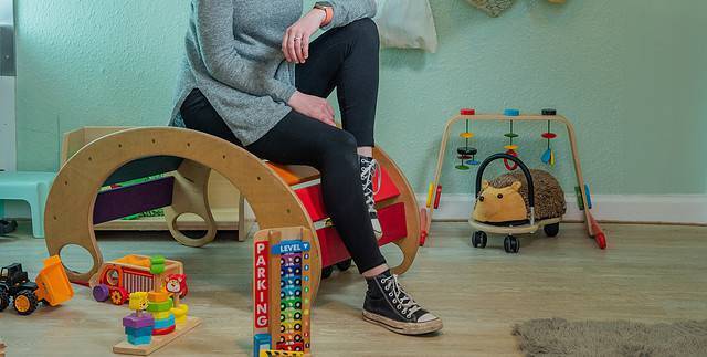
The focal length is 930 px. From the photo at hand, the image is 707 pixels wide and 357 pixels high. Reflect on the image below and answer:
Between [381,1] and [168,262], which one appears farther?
[381,1]

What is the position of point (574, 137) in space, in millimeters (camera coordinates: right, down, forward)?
(713, -132, 2980)

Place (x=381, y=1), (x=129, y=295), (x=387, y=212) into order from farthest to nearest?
(x=381, y=1)
(x=387, y=212)
(x=129, y=295)

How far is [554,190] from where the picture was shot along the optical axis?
290 centimetres

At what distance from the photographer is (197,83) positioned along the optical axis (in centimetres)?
213

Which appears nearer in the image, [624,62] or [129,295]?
[129,295]

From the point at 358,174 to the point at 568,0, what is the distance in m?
1.39

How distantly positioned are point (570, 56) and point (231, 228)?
126 centimetres

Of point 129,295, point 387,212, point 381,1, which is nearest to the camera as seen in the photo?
point 129,295

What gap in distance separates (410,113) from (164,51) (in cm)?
85

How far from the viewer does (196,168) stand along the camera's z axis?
105 inches

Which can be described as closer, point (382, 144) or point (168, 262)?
point (168, 262)

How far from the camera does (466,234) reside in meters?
2.98

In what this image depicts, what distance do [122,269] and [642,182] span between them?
1844mm

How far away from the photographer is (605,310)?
213 centimetres

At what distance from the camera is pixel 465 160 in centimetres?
315

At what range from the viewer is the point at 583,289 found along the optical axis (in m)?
2.32

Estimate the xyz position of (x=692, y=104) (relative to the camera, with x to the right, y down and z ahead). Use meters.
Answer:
(1.14, -0.25, 3.12)

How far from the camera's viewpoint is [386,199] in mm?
2395

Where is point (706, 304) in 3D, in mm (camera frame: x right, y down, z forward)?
(837, 299, 2193)

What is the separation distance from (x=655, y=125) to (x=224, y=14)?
1.72 metres

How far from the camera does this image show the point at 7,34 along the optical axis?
3074 millimetres

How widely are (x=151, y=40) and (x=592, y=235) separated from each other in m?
1.57
